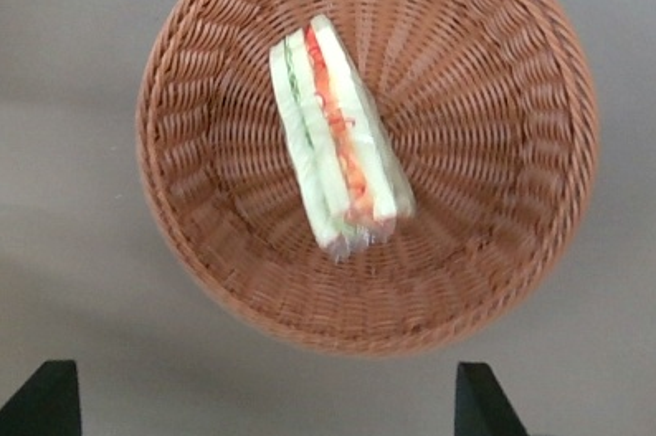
- I wonder which is closer to the gripper fingertips, the basket seen at (468, 56) or the sandwich seen at (354, 185).
- the sandwich
